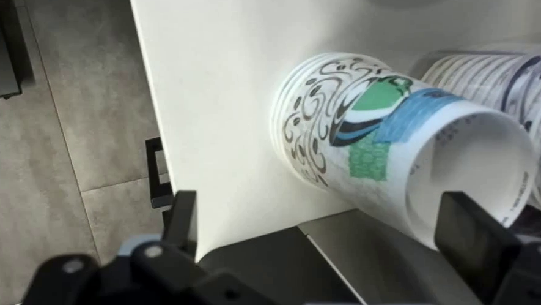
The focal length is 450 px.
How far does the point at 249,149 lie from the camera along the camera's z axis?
30.3 cm

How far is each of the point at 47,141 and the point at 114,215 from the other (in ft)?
0.87

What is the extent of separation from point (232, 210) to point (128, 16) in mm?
872

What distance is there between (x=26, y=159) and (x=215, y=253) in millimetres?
950

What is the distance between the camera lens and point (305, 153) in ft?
0.83

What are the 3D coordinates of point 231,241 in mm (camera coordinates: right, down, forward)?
(-28, 64, 322)

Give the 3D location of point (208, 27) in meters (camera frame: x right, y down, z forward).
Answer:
(-0.038, -0.077, 0.273)

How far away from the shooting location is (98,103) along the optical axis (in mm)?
1084

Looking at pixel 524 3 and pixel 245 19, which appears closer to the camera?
pixel 245 19

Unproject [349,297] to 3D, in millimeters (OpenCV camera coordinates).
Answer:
(43, 80, 251)

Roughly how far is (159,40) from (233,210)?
12.5cm

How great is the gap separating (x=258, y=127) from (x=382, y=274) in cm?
11.9

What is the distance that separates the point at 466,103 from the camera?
189 millimetres

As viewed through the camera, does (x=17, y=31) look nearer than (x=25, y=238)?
Yes

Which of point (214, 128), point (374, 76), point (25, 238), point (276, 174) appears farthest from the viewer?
point (25, 238)

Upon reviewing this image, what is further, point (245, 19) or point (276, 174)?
point (276, 174)

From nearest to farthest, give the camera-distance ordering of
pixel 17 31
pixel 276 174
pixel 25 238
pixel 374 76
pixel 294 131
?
1. pixel 374 76
2. pixel 294 131
3. pixel 276 174
4. pixel 17 31
5. pixel 25 238

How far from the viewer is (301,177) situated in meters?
0.29

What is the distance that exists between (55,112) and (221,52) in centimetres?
92.5

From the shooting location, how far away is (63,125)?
1.08 meters

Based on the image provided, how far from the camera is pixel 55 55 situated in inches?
40.30

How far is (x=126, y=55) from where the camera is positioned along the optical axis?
1.07 meters

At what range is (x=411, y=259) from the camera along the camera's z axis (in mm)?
281
